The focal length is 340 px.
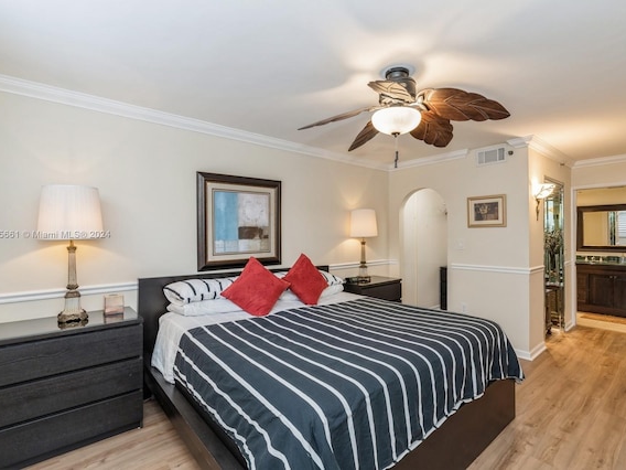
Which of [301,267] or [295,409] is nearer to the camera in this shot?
[295,409]

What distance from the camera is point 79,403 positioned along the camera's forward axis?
2.23m

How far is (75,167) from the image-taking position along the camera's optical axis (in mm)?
2647

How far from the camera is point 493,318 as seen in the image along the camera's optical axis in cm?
398

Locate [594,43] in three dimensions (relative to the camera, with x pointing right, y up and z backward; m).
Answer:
(1.57, 1.06, -1.85)

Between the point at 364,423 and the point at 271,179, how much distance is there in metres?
2.80

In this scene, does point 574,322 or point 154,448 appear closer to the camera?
point 154,448

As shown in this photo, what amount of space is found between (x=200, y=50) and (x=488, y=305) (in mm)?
3916

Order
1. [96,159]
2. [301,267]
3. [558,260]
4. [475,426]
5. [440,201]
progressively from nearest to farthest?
[475,426] → [96,159] → [301,267] → [558,260] → [440,201]

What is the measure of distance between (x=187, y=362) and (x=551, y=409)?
2.78 metres

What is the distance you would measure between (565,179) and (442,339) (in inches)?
162

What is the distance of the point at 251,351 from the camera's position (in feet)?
6.39

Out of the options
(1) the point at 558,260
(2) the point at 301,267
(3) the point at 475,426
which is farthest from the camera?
(1) the point at 558,260

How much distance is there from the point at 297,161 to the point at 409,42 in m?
2.27

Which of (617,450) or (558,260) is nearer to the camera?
(617,450)

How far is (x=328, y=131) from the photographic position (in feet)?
11.4

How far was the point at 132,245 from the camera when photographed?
290 centimetres

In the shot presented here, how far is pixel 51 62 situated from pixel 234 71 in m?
1.11

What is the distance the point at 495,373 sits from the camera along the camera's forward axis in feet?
7.37

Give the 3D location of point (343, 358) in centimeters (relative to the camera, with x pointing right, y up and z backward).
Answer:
(16, -65, -178)

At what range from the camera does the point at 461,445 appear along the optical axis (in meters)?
1.96

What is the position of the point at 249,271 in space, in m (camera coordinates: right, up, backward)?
(-0.57, -0.33, -3.08)

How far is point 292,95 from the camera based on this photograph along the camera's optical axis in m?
2.60
